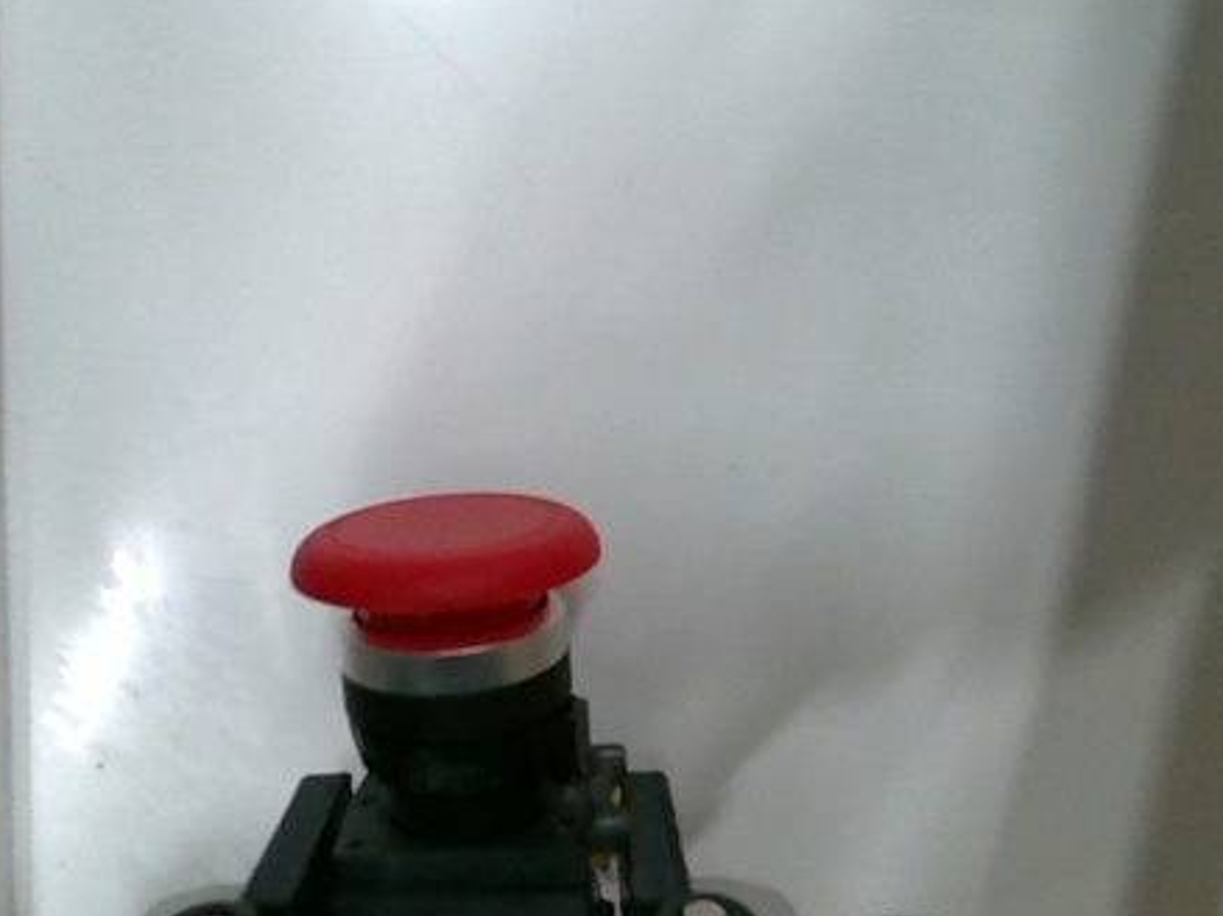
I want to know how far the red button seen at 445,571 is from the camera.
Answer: 13.2 centimeters
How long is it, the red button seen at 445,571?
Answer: 3.8 centimeters
